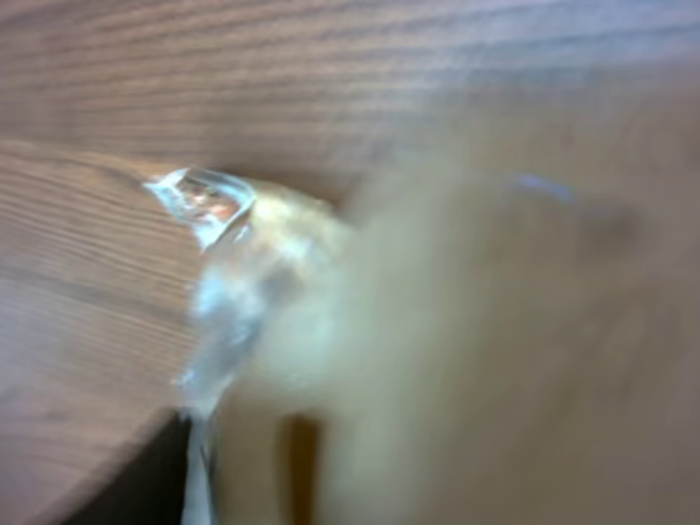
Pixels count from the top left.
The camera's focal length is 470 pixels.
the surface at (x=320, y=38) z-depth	0.176 meters
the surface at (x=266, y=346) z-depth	0.220 meters
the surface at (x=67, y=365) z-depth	0.268 meters
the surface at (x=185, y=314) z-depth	0.229 meters
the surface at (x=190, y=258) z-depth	0.220 meters
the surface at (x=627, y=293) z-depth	0.169 meters
